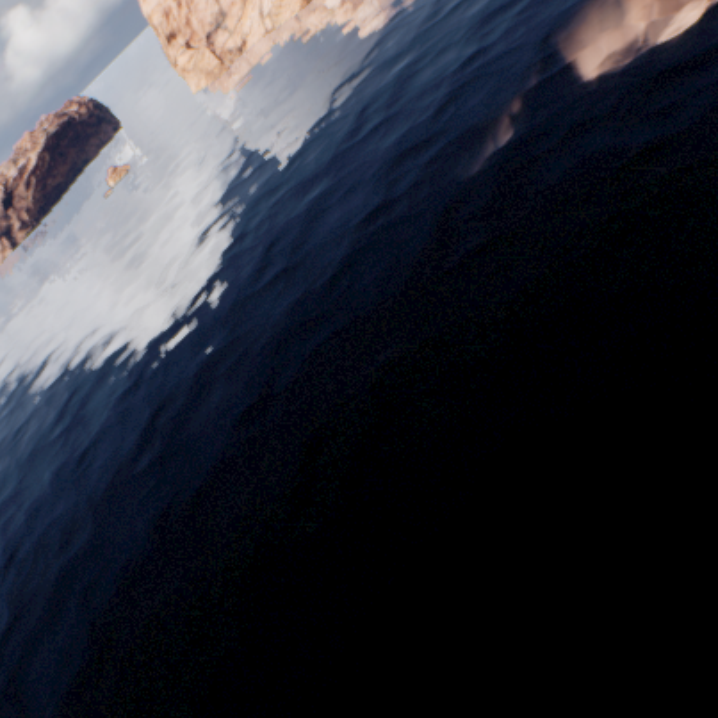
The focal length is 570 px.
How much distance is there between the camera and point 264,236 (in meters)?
59.3

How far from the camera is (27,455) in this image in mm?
57507

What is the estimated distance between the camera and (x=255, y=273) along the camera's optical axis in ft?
180

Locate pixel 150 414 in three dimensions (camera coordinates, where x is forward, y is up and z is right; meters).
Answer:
(48.22, -4.90, -18.48)

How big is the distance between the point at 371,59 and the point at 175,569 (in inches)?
2593

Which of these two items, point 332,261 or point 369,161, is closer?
point 332,261

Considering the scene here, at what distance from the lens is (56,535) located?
43.7m

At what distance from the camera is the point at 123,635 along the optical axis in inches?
1255

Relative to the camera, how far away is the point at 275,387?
40687mm

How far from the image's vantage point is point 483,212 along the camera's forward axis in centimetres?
4103

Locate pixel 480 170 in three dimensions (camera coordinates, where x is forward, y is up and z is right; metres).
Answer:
(44.87, 13.34, 8.41)

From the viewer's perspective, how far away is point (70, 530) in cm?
4304

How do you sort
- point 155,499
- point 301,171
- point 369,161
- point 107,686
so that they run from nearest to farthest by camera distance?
1. point 107,686
2. point 155,499
3. point 369,161
4. point 301,171

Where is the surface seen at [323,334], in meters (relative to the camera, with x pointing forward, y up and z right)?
(41.87, 1.64, -2.79)

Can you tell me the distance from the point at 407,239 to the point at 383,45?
43.5 m

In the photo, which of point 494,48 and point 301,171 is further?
point 301,171

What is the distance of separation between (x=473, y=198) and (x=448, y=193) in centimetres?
287

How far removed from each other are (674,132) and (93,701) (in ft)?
152

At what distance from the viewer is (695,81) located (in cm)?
3826

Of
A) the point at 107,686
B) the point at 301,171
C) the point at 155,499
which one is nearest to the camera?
the point at 107,686

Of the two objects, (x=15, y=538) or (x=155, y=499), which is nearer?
(x=155, y=499)

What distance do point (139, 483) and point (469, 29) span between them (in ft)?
180

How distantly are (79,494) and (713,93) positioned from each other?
51785 mm
